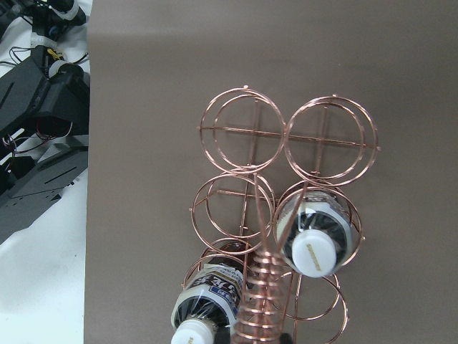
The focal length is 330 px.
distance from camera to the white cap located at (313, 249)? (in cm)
Depth: 26.4 cm.
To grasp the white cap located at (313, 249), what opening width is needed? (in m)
I'd put it at 0.034 m.
